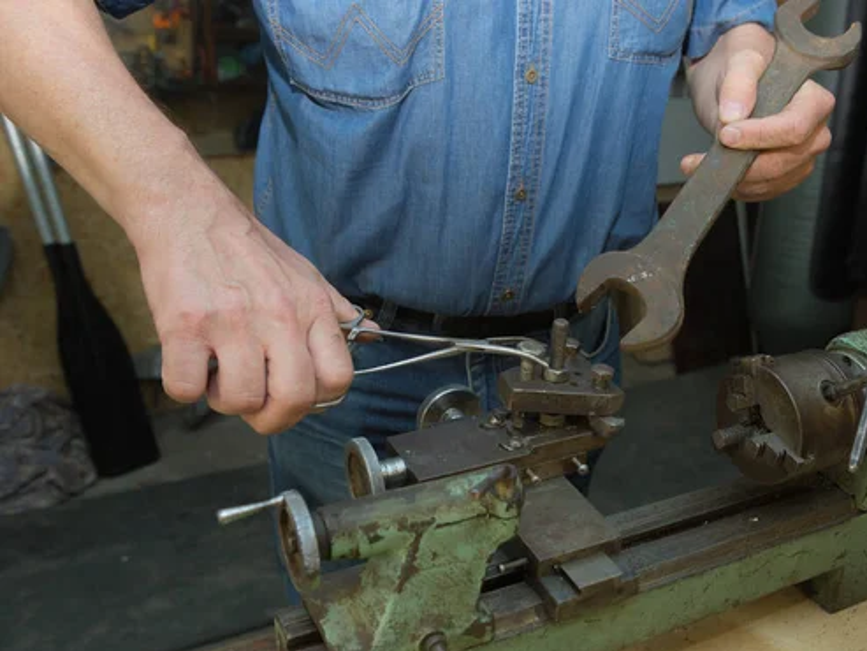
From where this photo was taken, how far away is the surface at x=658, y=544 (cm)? 87.6 cm
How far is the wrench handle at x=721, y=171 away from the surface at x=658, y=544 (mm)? 272 mm
